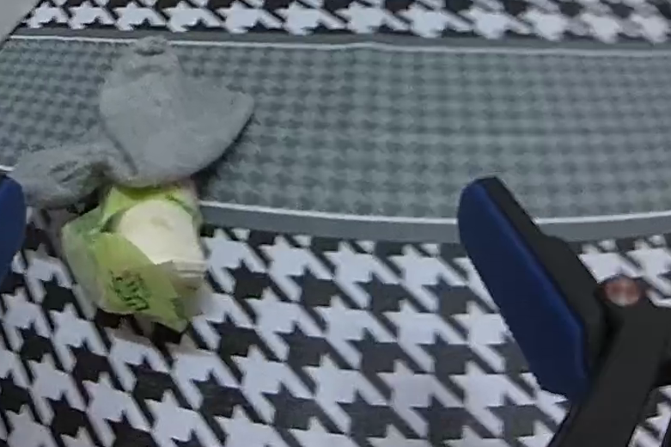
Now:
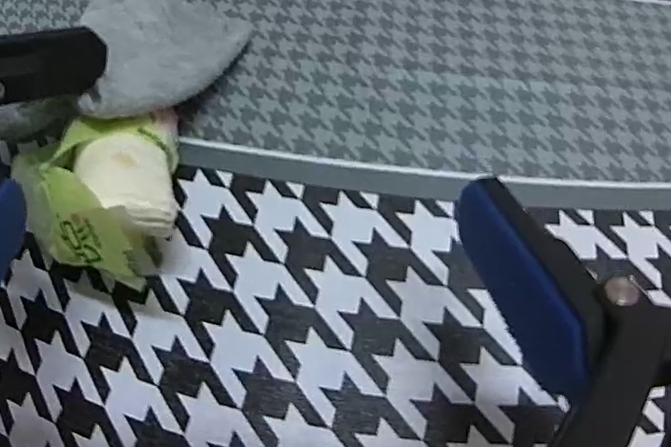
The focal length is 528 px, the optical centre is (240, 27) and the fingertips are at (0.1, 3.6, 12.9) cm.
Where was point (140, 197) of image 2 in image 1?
[177, 253]
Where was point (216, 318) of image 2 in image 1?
[243, 351]
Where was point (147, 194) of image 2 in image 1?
[181, 251]
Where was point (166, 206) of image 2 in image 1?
[198, 260]
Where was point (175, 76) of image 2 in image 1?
[193, 147]
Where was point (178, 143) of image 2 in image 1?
[199, 205]
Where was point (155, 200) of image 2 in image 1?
[189, 255]
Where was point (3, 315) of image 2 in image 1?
[52, 361]
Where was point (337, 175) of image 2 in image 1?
[338, 227]
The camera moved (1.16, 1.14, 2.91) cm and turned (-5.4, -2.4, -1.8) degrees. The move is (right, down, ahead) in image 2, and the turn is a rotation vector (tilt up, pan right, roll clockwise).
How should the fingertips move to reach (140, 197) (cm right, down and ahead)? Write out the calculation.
Match in image 1: (177, 253)
Lens distortion: large, but it has little effect on this depth
With the camera's turn undone = (177, 253) rotated by (5.4, 2.4, 1.8) degrees = (195, 194)
Parallax in x = 195 - 140 = 55 px
Pixels from centre = 195 - 240 = -45 px
Depth = (focal length · move right - pixels from centre · move ahead) / parallax = (528 · 1.16 - (-45) · 2.91) / 55 = (612.48 - (-130.95)) / 55 = 743.43 / 55 = 13.5 cm
Right of the camera ≈ -2.7 cm
Down from the camera ≈ 4.5 cm
From the fingertips = (right, down, depth) - fingertips = (-2.7, 4.5, 13.5) - (0.1, 3.6, 12.9) = (-2.8, 0.9, 0.6) cm
Between the fingers? maybe
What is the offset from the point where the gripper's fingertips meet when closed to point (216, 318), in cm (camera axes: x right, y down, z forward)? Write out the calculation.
Match in image 1: (243, 351)
Lens distortion: large, but it has little effect on this depth
With the camera's turn undone = (243, 351) rotated by (5.4, 2.4, 1.8) degrees = (256, 287)
Parallax in x = 256 - 216 = 40 px
Pixels from centre = 256 - 240 = 16 px
Depth = (focal length · move right - pixels from centre · move ahead) / parallax = (528 · 1.16 - 16 · 2.91) / 40 = (612.48 - 46.56) / 40 = 565.92 / 40 = 14.1 cm
Right of the camera ≈ -0.7 cm
Down from the camera ≈ 8.7 cm
From the fingertips = (right, down, depth) - fingertips = (-0.7, 8.7, 14.1) - (0.1, 3.6, 12.9) = (-0.8, 5.1, 1.2) cm
Between the fingers? no
